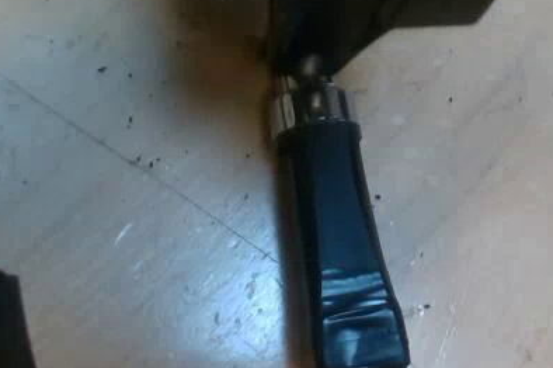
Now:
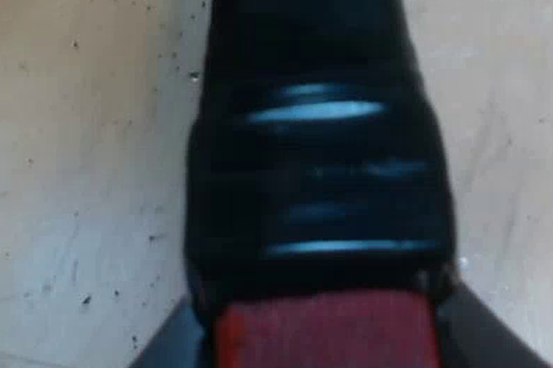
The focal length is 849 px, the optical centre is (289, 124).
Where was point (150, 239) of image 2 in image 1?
[177, 44]
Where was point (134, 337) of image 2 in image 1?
[130, 118]
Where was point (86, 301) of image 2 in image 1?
[101, 69]
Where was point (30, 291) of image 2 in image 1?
[55, 39]
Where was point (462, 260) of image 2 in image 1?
[435, 179]
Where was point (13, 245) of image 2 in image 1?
out of view
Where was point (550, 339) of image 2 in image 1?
[480, 273]
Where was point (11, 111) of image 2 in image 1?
out of view
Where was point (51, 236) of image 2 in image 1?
[91, 1]
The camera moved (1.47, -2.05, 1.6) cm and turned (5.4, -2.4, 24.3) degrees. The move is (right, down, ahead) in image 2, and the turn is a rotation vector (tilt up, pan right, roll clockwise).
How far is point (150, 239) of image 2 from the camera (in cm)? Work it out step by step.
Match in image 1: (177, 44)
Lens distortion: small
Without the rotation = (177, 44) rotated by (-5.4, 2.4, -24.3) degrees = (206, 167)
Parallax in y = 167 - 239 = -72 px
Pixels from centre = 167 - 124 = 43 px
Depth = (focal length × move down - pixels from centre × move ahead) / parallax = (849 × (-2.05) - 43 × 1.6) / (-72) = (-1740.45 - 68.8) / (-72) = -1809.25 / (-72) = 25.1 cm
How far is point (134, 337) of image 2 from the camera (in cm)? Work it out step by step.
Match in image 1: (130, 118)
Lens distortion: small
Without the rotation = (130, 118) rotated by (-5.4, 2.4, -24.3) degrees = (193, 254)
Parallax in y = 254 - 337 = -83 px
Pixels from centre = 254 - 124 = 130 px
Depth = (focal length × move down - pixels from centre × move ahead) / parallax = (849 × (-2.05) - 130 × 1.6) / (-83) = (-1740.45 - 208) / (-83) = -1948.45 / (-83) = 23.5 cm
